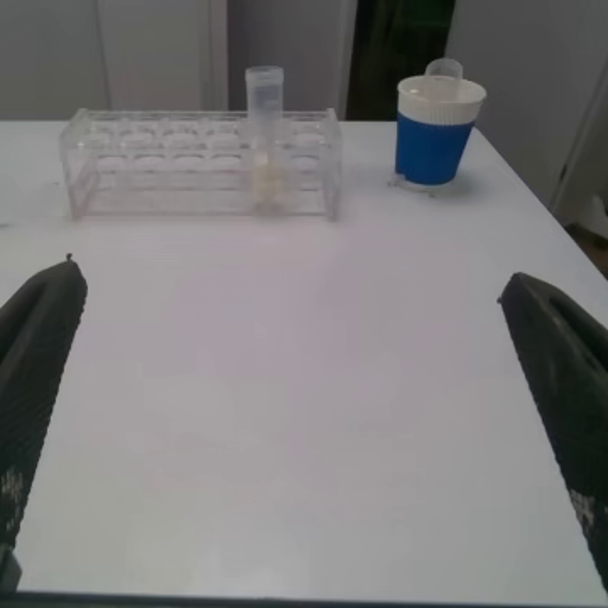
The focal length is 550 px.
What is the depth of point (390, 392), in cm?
33.1
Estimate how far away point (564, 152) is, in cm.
152.0
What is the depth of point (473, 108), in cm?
48.5
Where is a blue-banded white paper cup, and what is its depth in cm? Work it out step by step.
Location: (441, 100)
Opposite edges: (408, 182), (452, 62)
Span in pixels = √((452 − 408)² + (182 − 62)²) = 128 px
True span ≈ 11.2 cm
Distance = focal length × true span ÷ span in pixels = 550 × 11.2 ÷ 128 = 48.1 cm
